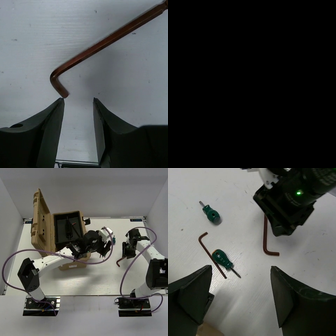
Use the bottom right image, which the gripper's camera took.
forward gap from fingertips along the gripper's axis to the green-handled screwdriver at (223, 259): 13.1 cm
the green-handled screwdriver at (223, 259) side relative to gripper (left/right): left
